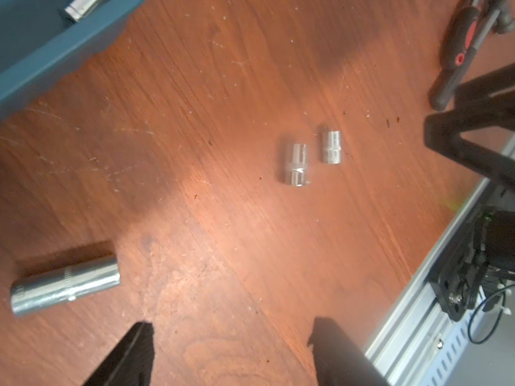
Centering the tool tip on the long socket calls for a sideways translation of 8.7 centimeters left.
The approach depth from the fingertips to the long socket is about 3.5 centimeters.
